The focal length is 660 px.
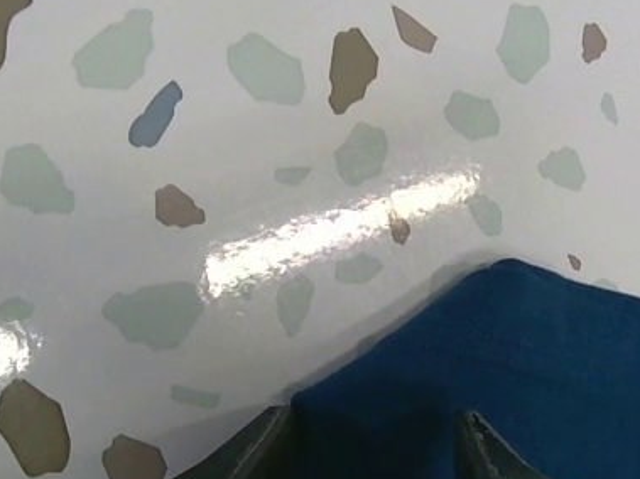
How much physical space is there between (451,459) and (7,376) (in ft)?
0.33

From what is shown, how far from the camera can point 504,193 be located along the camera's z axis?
17.0 cm

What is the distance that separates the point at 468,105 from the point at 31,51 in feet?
0.32

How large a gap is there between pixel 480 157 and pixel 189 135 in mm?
71

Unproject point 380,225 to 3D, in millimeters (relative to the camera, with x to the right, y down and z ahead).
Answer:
(15, -3, 161)

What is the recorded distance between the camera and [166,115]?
150 mm

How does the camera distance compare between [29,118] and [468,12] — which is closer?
[29,118]

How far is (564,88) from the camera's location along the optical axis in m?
0.18

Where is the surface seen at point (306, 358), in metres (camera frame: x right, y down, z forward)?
(-0.003, 0.028, 0.154)

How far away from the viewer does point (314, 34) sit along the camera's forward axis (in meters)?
0.16

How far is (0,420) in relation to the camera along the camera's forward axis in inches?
5.41

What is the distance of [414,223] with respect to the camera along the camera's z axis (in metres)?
0.16

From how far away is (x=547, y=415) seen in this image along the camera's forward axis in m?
0.16

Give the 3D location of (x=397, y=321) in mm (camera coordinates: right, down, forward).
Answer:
(19, 20, 160)

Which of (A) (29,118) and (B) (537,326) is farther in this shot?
(B) (537,326)

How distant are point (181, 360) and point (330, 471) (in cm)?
4.2

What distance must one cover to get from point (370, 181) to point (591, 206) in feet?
0.21

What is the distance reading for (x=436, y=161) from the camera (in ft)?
0.54

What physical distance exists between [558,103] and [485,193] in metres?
0.03

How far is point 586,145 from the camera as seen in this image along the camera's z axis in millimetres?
177
